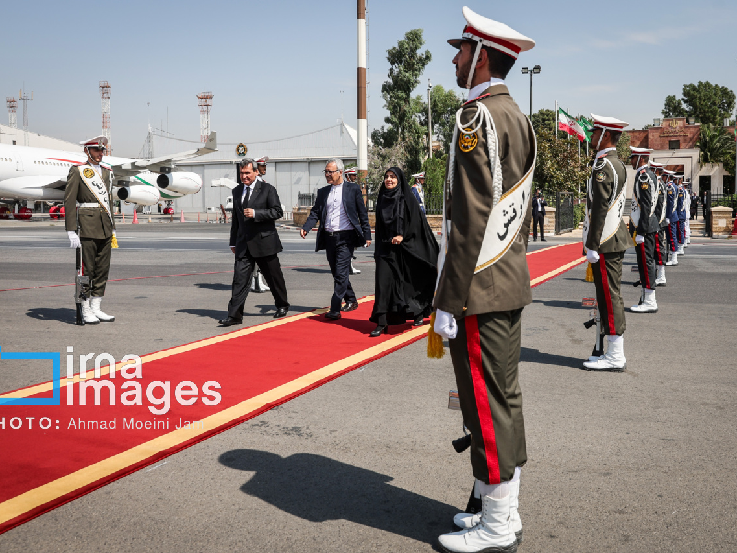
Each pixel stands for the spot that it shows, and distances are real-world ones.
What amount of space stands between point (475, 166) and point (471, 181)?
63 millimetres

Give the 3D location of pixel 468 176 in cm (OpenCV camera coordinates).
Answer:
(40, -40, 268)

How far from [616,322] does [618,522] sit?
2908 millimetres

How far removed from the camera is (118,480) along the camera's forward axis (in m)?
3.47

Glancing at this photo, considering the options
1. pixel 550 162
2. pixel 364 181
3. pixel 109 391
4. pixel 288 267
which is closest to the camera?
pixel 109 391

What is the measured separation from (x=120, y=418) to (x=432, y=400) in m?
2.14

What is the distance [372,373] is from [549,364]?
1618 mm

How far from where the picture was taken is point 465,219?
2.66 meters

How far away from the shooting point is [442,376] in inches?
218

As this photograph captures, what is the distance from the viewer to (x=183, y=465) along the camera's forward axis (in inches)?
144

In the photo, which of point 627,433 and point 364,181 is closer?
point 627,433

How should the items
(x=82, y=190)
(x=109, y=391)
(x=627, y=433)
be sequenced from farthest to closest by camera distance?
(x=82, y=190) → (x=109, y=391) → (x=627, y=433)

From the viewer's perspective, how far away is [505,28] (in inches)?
111

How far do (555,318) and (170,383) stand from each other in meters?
5.02

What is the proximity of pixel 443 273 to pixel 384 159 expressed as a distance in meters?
46.4

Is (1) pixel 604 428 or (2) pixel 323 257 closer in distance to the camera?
(1) pixel 604 428

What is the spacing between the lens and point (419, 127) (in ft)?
159

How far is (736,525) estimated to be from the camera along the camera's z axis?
2920mm

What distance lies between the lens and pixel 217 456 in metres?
3.79

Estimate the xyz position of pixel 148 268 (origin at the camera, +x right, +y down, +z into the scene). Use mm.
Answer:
(-4806, -185, 14703)

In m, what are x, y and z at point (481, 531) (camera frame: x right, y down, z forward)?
(0.47, 1.06, 2.78)

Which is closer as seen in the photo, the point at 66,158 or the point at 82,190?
the point at 82,190

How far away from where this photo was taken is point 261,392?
5.03m
